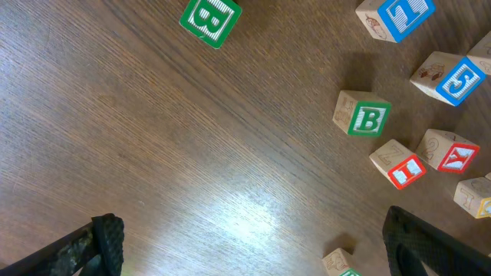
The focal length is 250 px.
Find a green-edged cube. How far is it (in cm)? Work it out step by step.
Location: (362, 110)
Edges: (336, 107), (385, 120)
Span in the image = sqrt((385 - 336)^2 + (120 - 107)^2) = 51 px
True span ≈ 4.1 cm
Distance from the camera = focal length * true span / span in the image = 250 * 4.1 / 51 = 20.1 cm
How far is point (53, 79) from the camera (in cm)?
19.2
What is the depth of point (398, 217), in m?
0.081
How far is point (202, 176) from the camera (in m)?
0.247
